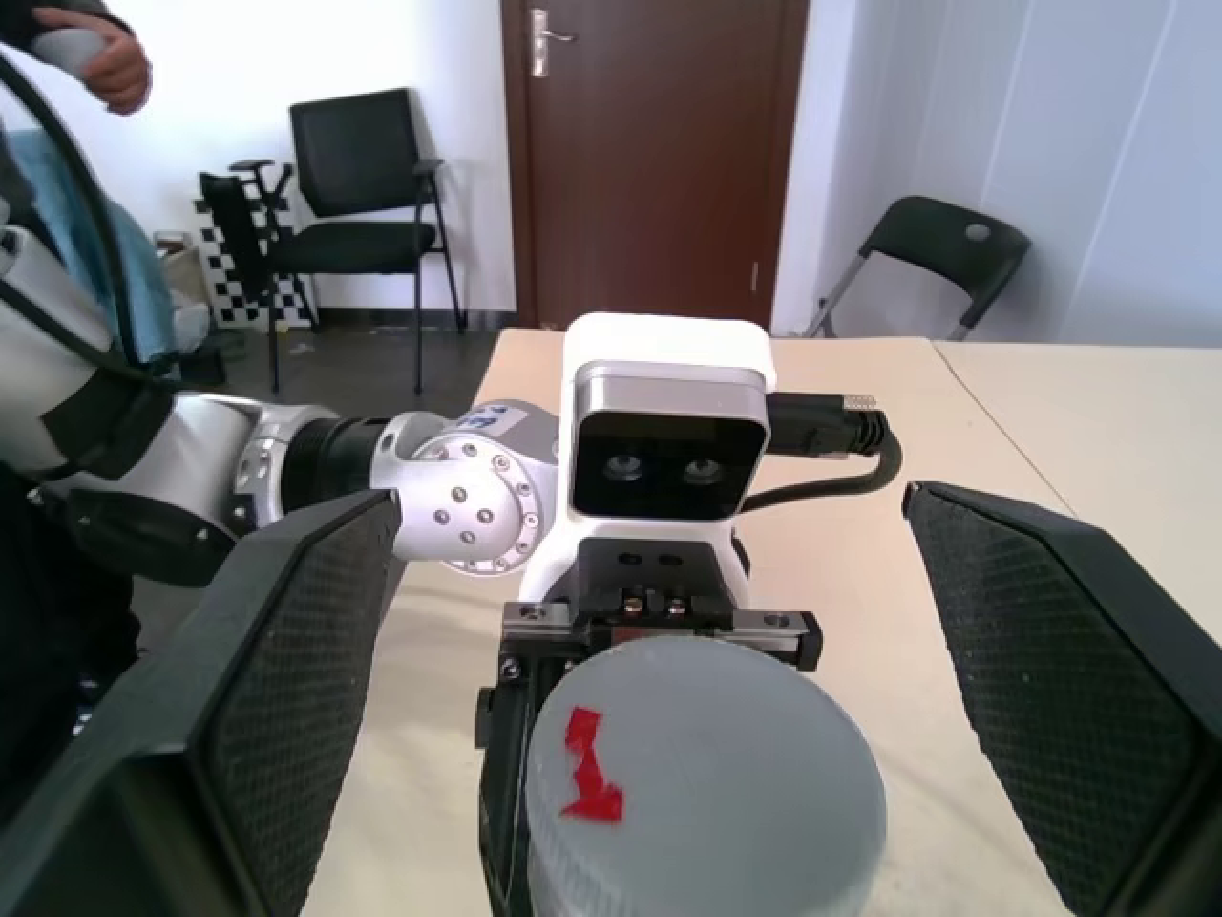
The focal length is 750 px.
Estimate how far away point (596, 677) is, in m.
0.106
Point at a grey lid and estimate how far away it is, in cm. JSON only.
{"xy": [749, 778], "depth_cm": 8.8}
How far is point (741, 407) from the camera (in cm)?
15.0
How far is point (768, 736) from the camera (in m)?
0.094
